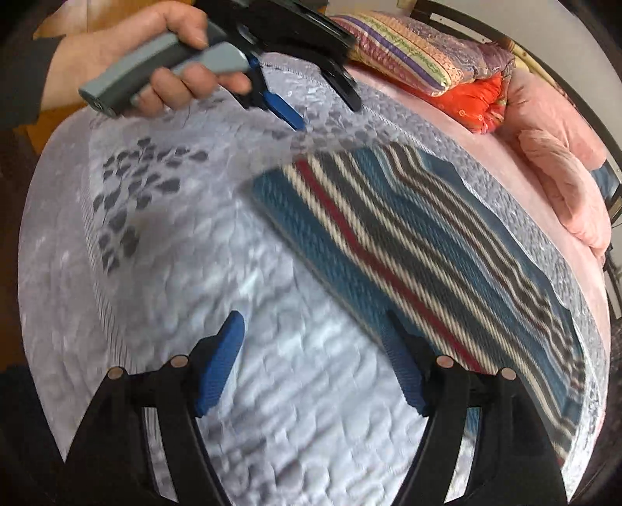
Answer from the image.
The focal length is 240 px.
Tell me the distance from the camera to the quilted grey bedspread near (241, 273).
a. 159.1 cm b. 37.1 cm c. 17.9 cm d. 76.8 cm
c
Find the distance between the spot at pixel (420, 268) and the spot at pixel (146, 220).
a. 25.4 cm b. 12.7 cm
a
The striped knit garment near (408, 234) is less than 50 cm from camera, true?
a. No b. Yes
b
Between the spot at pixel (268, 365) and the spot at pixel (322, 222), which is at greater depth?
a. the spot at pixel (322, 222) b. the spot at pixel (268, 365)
a
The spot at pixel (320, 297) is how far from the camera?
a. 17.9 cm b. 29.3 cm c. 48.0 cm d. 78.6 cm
a
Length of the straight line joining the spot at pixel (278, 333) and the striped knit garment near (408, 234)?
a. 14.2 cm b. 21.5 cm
a
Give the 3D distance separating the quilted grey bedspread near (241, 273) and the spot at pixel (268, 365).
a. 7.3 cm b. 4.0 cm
a
